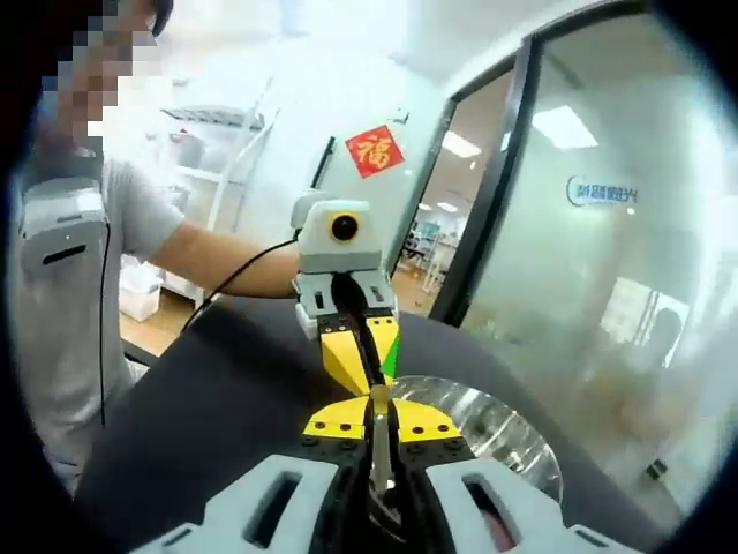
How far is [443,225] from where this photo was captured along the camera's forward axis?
6.117 ft

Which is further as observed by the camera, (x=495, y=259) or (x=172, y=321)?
(x=172, y=321)

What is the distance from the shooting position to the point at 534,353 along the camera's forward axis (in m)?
0.524

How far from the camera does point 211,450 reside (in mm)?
139

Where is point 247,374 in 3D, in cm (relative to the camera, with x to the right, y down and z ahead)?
(-16.4, 11.6, 26.0)

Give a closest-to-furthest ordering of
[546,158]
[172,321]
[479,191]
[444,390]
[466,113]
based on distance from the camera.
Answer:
[444,390] < [546,158] < [479,191] < [172,321] < [466,113]

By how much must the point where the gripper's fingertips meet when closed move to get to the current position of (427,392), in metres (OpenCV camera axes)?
(0.040, 0.058, 0.100)

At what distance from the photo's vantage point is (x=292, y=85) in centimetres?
150.4

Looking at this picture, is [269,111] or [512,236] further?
[269,111]

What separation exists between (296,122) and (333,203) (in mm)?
1970

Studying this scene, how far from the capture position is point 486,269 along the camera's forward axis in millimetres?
823

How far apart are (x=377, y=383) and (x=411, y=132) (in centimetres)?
194.1

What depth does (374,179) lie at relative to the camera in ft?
5.589

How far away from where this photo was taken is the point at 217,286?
318 millimetres

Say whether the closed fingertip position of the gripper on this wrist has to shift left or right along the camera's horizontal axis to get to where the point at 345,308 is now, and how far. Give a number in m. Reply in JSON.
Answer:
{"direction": "left", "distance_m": 0.042}

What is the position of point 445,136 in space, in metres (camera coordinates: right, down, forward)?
(0.539, -1.156, 1.626)

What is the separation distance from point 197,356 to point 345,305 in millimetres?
215

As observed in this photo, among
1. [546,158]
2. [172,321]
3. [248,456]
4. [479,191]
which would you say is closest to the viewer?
[248,456]

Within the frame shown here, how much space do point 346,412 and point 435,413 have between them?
1.47 inches

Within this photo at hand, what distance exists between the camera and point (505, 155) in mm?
734

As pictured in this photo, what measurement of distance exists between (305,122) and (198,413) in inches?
81.48

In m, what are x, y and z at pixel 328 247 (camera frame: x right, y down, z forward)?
(-0.045, -0.032, 0.218)

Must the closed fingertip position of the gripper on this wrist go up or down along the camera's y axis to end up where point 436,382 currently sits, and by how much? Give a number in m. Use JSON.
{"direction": "down", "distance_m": 0.054}

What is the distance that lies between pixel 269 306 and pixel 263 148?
1.834 meters

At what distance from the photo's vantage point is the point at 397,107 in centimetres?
157.6

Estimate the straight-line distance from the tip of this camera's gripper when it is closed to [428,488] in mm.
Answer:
81
